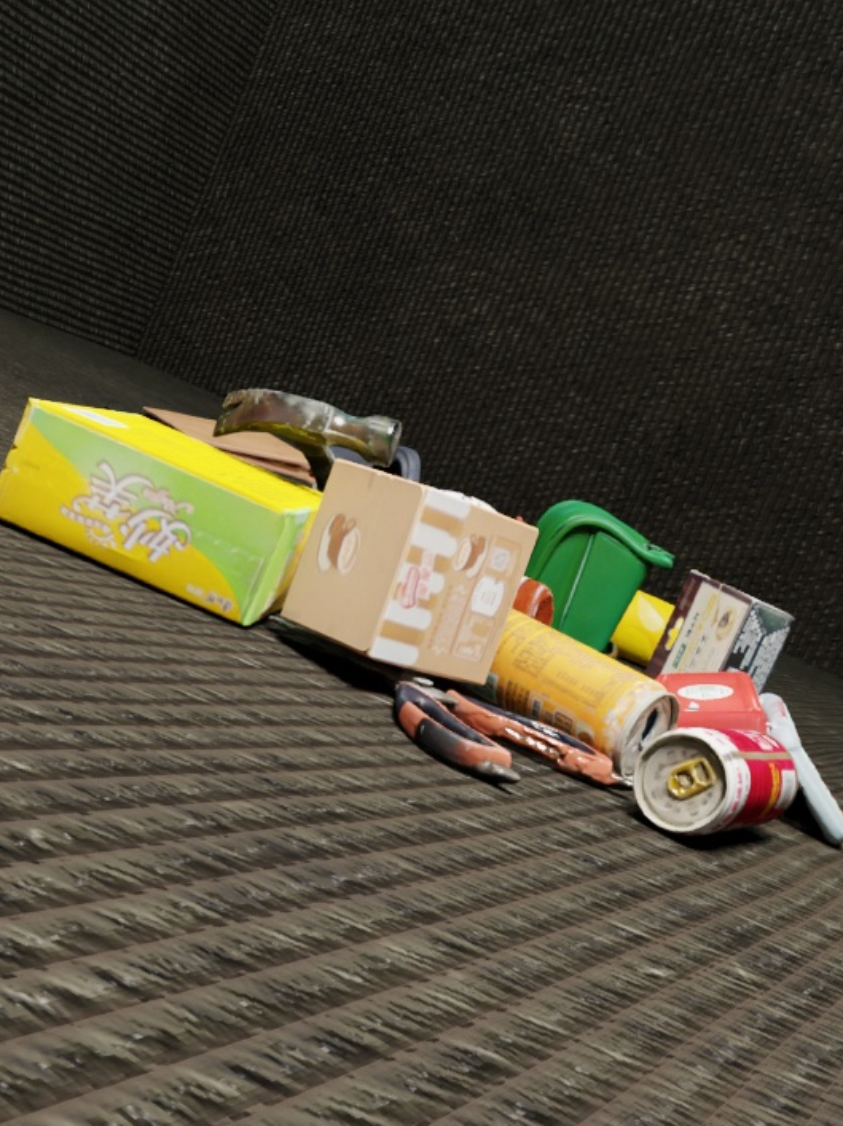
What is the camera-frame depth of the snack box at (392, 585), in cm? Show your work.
Opposite edges: (304, 538), (510, 611)
Physical span across the view ≈ 11.9 cm
Span in pixels = √((510 − 304)² + (611 − 538)²) = 219 px
Focal length ≈ 1460 px
Distance = focal length × physical span / span in pixels = 1460 × 11.9 / 219 = 79.3 cm
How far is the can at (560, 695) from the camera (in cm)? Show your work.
Opposite edges: (501, 633), (672, 727)
Physical span across the view ≈ 11.1 cm
Span in pixels = √((672 − 501)² + (727 − 633)²) = 195 px
Distance = focal length × physical span / span in pixels = 1460 × 11.1 / 195 = 83.1 cm
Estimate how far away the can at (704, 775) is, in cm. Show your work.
Opposite edges: (632, 781), (797, 781)
Physical span across the view ≈ 8.7 cm
Span in pixels = 797 − 632 = 165 px
Distance = focal length × physical span / span in pixels = 1460 × 8.7 / 165 = 77.0 cm
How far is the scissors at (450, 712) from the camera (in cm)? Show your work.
Opposite edges: (274, 634), (618, 772)
Physical span across the view ≈ 19.1 cm
Span in pixels = √((618 − 274)² + (772 − 634)²) = 371 px
Distance = focal length × physical span / span in pixels = 1460 × 19.1 / 371 = 75.2 cm
